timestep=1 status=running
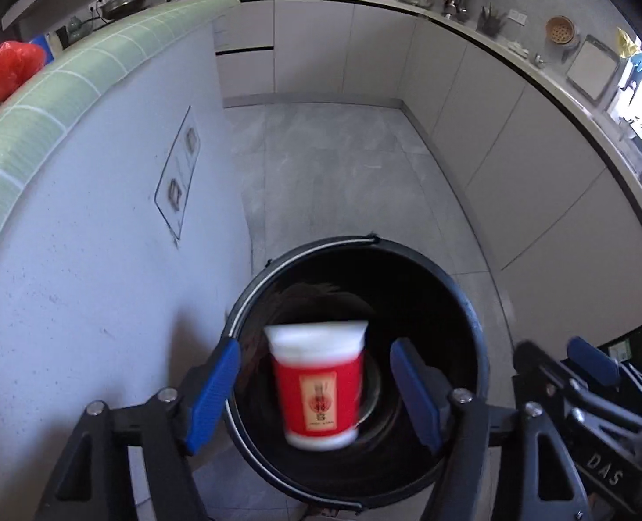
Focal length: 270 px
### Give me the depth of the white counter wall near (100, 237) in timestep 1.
14 cm

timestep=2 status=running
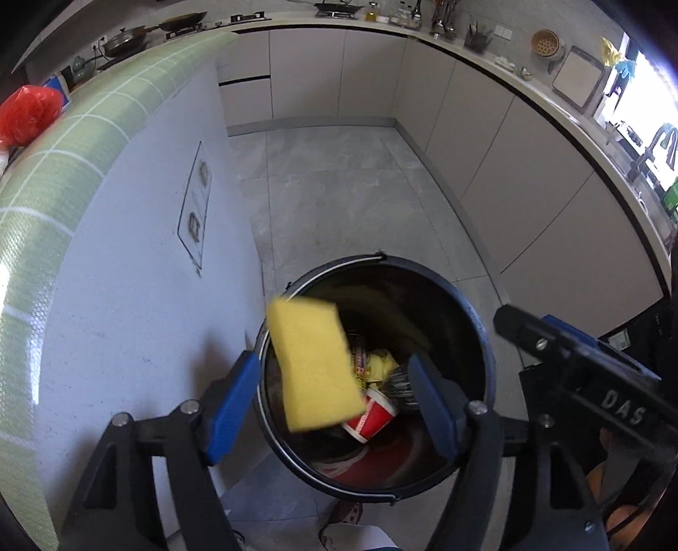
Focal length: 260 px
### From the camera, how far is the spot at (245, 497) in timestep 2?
63 cm

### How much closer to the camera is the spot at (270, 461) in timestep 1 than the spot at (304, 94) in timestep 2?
115 cm

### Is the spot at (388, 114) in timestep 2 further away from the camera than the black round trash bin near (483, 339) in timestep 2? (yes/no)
yes

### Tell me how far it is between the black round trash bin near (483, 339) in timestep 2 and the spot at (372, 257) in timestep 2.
15 cm

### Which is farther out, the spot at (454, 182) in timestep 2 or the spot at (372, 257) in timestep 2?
the spot at (454, 182) in timestep 2

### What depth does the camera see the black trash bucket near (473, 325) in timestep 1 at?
22 cm

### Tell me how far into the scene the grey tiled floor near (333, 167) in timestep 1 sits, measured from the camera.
128 cm

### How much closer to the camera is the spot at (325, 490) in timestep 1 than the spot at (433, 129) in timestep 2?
103 cm

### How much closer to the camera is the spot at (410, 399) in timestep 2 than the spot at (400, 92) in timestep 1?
120 cm

